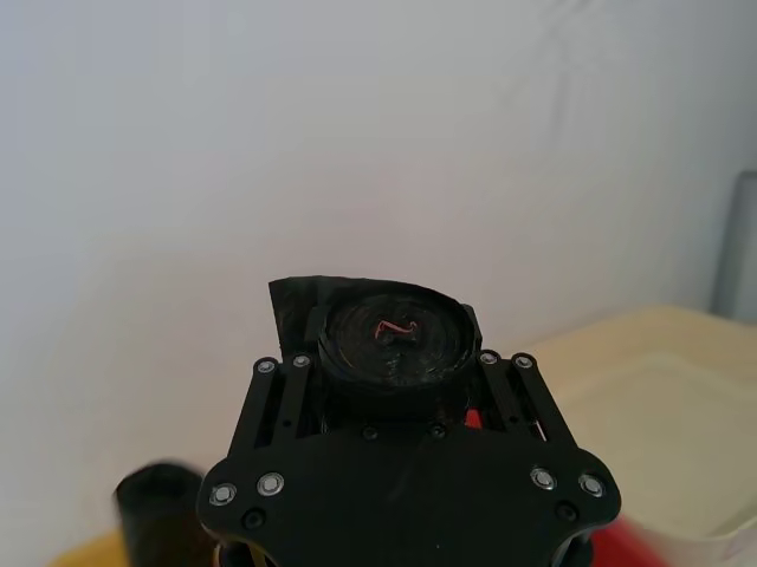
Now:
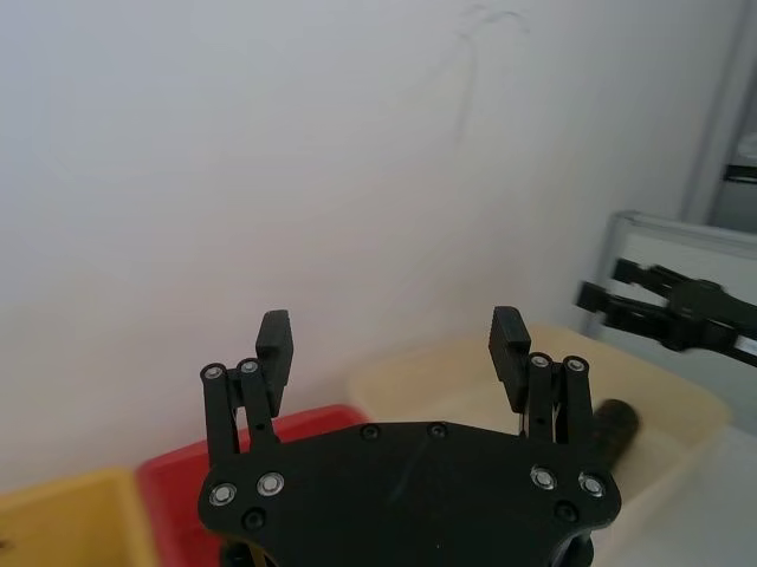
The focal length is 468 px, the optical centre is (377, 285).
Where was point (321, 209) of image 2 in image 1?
[417, 228]
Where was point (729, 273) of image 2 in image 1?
out of view
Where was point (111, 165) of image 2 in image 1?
[237, 226]
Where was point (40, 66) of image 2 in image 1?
[176, 158]
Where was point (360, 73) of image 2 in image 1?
[439, 95]
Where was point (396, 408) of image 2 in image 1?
hidden
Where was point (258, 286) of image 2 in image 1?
hidden
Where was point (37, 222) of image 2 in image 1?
[188, 285]
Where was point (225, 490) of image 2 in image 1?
on the gripper
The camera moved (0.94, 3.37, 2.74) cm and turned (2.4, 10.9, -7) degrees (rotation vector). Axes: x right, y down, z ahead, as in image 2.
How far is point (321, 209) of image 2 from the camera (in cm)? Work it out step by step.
Match in image 1: (417, 228)
Lens distortion: small
Corrected for the turn = (417, 228) rotated by (-2.4, -10.9, 7) degrees = (333, 248)
Shift in y = 248 - 209 = 39 px
Pixels from centre = 248 - 285 = -37 px
Depth = (focal length * move down - pixels from centre * move ahead) / shift = (468 * 3.37 - (-37) * 2.74) / 39 = (1577.16 - (-101.38)) / 39 = 1678.54 / 39 = 43.0 cm
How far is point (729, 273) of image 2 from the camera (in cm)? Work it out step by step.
Match in image 1: out of view, so can't triangulate
Estimated depth: about 64.4 cm
